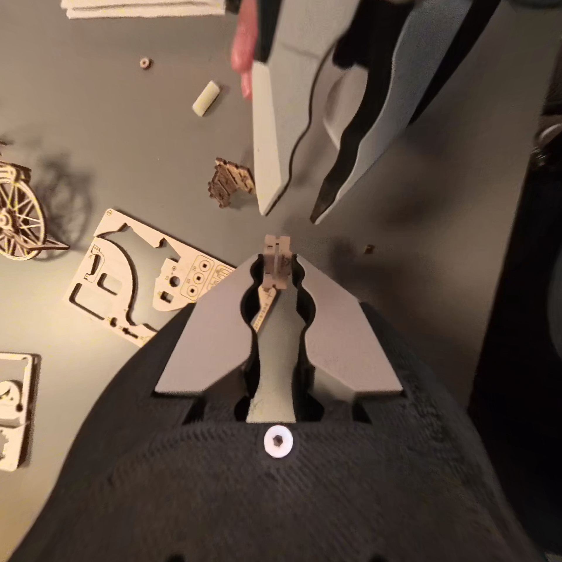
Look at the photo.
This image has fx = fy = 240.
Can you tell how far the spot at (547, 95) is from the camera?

about 17.1 centimeters

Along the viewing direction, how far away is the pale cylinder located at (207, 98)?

about 19.8 centimeters

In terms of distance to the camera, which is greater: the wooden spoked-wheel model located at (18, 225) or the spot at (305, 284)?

the wooden spoked-wheel model located at (18, 225)

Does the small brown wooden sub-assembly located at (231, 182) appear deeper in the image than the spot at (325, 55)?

yes

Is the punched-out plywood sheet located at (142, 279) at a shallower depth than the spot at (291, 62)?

no

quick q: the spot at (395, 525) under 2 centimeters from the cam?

no

